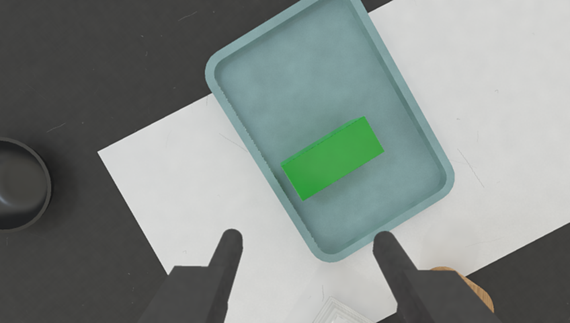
point (342, 307) forward distance from tips along the gripper's axis	0.08 m
forward gap from fingertips along the gripper's axis to the tray near (314, 96)	0.13 m
planar gripper move to the tray near (314, 96)	0.01 m to the right, then 0.07 m up
